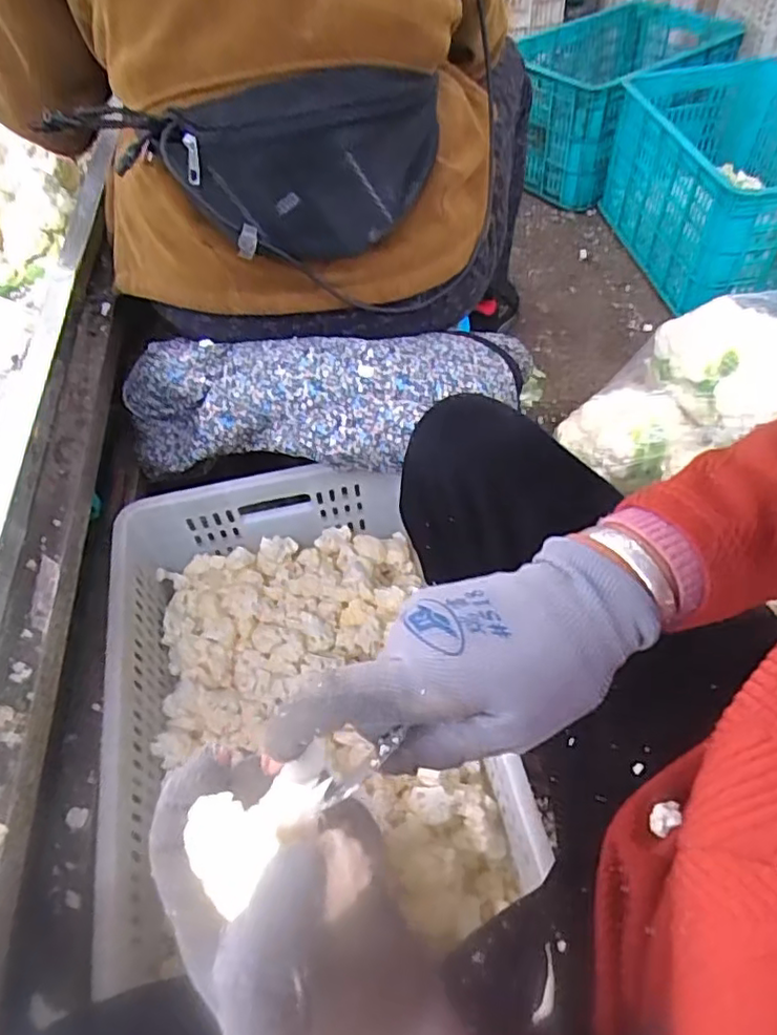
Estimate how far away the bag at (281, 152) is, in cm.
60.3
